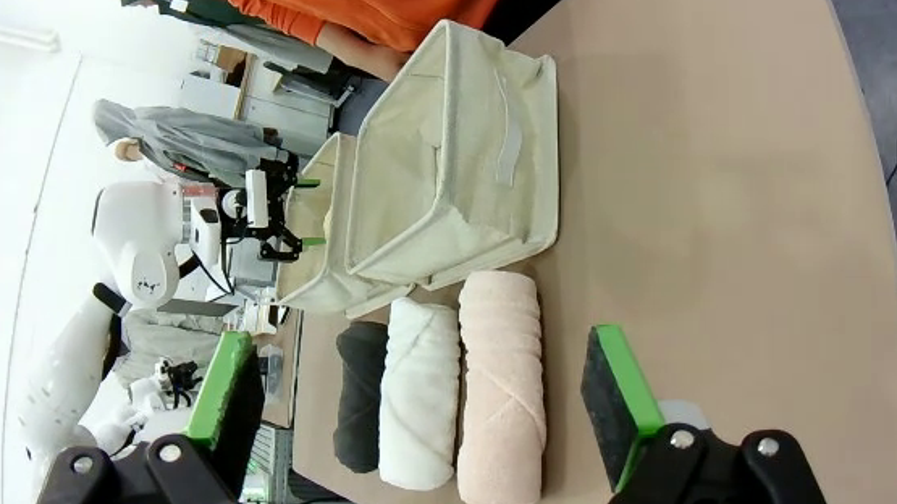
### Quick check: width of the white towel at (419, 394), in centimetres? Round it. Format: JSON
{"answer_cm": 9}

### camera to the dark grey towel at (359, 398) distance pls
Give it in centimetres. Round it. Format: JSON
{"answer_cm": 76}

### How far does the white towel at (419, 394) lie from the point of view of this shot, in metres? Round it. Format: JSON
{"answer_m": 0.62}

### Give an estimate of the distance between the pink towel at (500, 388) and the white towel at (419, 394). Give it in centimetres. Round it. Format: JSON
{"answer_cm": 15}

